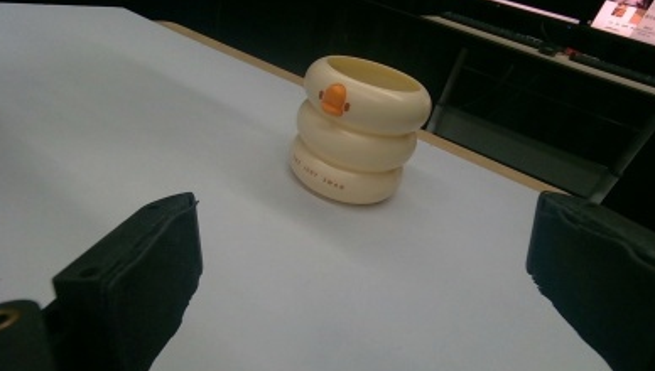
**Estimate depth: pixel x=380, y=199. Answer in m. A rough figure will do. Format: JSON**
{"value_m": 0.31}

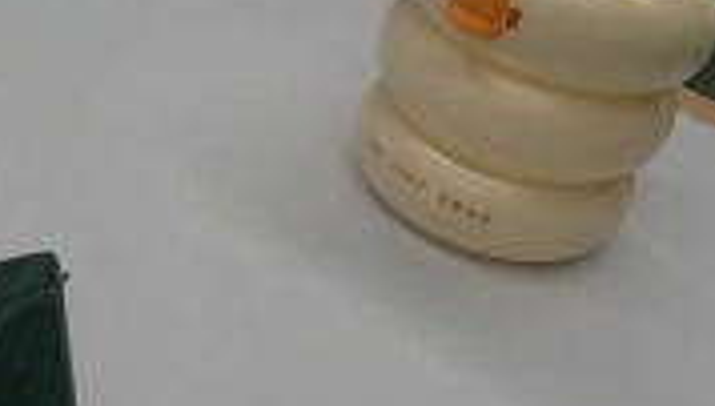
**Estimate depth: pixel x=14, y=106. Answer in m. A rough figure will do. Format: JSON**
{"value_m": 0.30}

